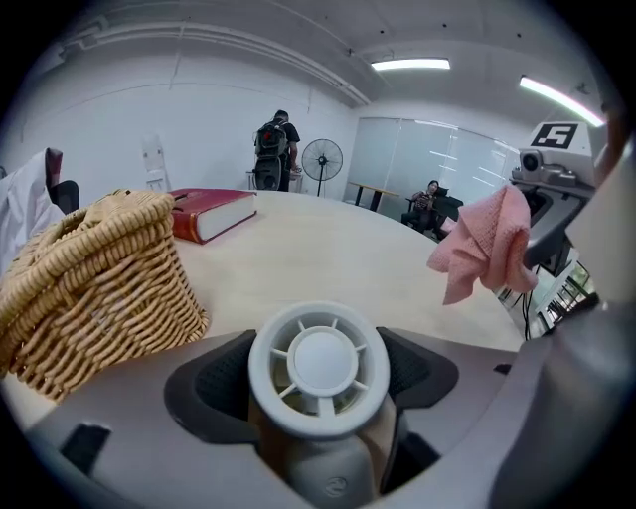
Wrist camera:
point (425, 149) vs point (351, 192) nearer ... point (425, 149)
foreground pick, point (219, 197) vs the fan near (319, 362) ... the fan near (319, 362)
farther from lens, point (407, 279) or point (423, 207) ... point (423, 207)
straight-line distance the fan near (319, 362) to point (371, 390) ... 3.1 cm
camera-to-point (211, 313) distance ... 11.5 cm
